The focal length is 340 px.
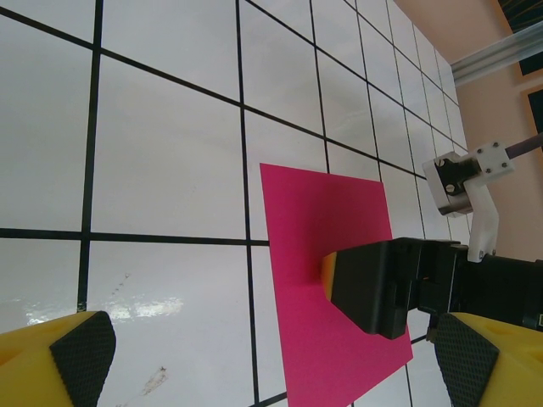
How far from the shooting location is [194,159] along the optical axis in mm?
207

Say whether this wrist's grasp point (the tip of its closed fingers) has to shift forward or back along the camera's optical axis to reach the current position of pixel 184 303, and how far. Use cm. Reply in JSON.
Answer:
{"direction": "forward", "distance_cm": 9.0}

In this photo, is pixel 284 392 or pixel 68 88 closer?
pixel 68 88

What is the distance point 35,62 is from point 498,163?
25.8 cm

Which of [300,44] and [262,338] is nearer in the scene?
[262,338]

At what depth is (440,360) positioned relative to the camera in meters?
0.092

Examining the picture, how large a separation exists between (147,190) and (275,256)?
0.101 m

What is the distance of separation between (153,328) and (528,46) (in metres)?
0.849

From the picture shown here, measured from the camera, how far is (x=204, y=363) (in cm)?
18.4

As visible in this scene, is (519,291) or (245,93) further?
(245,93)

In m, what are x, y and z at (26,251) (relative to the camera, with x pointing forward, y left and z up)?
(0.138, 0.101, -0.019)

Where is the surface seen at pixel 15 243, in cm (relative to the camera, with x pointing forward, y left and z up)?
(13.6, 10.4, -1.6)

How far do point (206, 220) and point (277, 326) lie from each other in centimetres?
8.9

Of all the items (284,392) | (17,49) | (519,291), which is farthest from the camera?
(284,392)

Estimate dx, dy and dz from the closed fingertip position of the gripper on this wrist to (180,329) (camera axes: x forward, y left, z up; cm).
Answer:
(8.5, 4.9, -3.2)

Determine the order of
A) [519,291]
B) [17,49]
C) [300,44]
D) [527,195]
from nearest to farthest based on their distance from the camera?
[17,49]
[519,291]
[300,44]
[527,195]

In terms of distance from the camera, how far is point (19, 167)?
0.143 metres

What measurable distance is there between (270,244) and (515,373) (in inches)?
7.03

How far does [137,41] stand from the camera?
19.5cm

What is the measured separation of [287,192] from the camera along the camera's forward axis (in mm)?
261

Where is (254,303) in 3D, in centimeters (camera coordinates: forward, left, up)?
(21.7, 1.0, -6.4)

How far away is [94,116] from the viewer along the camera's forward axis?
16.9 cm

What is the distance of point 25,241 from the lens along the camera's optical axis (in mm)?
139

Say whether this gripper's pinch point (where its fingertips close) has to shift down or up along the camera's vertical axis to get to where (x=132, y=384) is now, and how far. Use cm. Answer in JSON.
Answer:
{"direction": "down", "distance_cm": 5.0}

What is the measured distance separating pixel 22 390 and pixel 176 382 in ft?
0.400

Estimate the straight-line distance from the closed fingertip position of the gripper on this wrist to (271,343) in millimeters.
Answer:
139

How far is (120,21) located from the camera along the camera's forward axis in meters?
0.189
